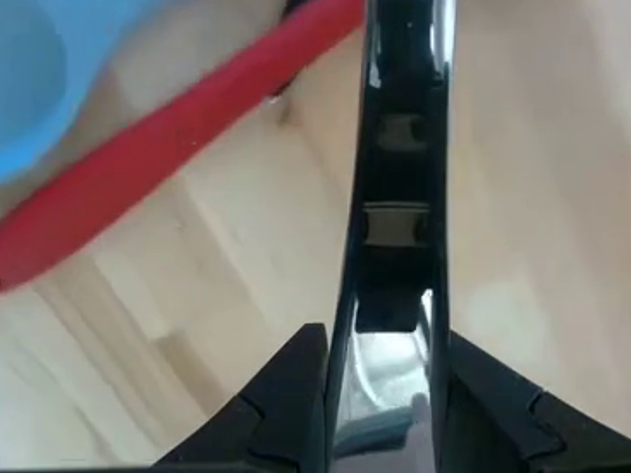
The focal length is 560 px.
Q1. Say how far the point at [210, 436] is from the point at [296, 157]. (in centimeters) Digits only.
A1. 12.5

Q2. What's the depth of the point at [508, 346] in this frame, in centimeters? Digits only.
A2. 19.7

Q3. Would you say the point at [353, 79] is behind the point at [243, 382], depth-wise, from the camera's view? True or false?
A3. false

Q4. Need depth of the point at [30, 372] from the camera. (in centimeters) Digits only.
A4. 21.7

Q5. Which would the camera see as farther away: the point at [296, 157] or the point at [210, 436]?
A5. point at [296, 157]

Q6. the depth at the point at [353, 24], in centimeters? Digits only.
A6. 15.4

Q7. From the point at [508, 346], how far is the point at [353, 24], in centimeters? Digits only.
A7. 12.1

